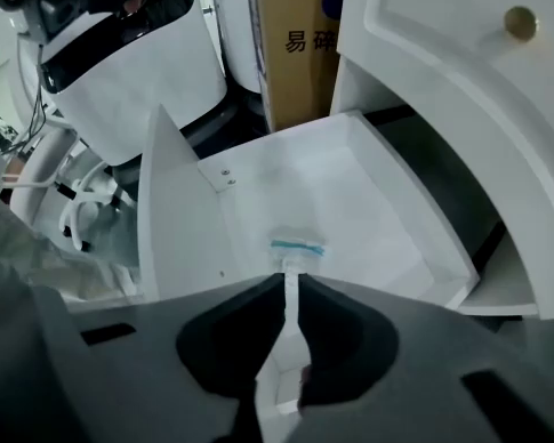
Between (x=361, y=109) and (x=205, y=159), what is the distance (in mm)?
314

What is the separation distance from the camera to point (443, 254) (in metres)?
0.197

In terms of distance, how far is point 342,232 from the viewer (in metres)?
0.275

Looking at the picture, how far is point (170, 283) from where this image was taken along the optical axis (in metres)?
0.112

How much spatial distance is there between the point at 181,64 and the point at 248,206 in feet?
1.652

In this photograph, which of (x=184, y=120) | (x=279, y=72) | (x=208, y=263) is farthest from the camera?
(x=184, y=120)

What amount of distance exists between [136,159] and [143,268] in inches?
25.31

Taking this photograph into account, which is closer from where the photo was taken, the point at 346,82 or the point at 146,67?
the point at 346,82

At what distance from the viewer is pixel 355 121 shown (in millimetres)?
255

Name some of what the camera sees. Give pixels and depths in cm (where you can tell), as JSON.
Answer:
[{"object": "brass knob", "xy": [519, 21]}, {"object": "drawer", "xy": [181, 200], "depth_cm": 17.0}]

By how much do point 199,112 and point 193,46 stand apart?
22.5 cm

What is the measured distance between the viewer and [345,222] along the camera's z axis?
279 millimetres

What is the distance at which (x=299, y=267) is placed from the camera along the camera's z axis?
26.8cm

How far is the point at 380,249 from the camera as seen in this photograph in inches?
10.22

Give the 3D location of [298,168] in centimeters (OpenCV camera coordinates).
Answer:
(4.1, -10.1, 31.5)

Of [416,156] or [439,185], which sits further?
[416,156]

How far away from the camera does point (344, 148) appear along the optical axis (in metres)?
0.319

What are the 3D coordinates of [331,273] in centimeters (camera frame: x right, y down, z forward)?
(8.4, 8.2, 26.1)
